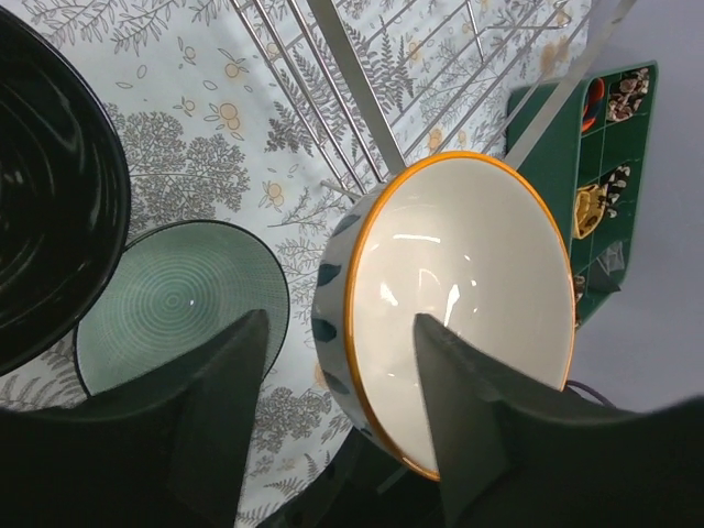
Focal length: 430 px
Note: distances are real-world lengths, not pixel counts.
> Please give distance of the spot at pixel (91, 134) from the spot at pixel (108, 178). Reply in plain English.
Best guess: 0.014 metres.
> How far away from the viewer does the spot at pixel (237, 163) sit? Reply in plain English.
It's roughly 0.275 metres from the lens.
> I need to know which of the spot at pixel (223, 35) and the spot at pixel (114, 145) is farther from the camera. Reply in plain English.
The spot at pixel (223, 35), it's more distant.
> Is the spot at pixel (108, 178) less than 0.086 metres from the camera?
no
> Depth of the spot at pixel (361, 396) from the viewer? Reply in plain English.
Maybe 0.121 metres.
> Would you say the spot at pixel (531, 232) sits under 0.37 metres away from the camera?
yes
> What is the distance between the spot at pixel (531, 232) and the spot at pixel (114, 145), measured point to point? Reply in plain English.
approx 0.155 metres
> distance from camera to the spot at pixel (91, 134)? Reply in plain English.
The camera is 0.132 metres from the spot at pixel (91, 134).
